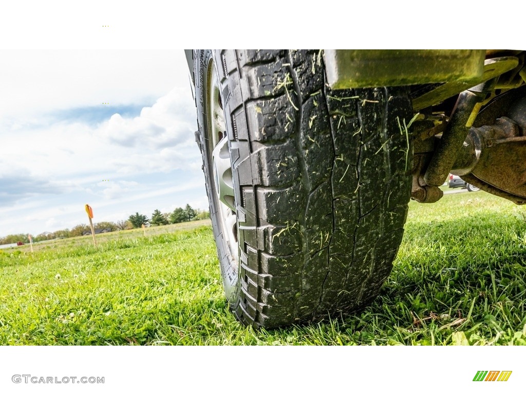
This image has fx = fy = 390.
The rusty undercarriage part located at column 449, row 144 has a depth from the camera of 39.9 inches.
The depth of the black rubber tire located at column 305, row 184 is 33.6 inches.
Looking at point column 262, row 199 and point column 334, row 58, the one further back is point column 262, row 199.
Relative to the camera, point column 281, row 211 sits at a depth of 34.2 inches.
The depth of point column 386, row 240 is 38.8 inches.
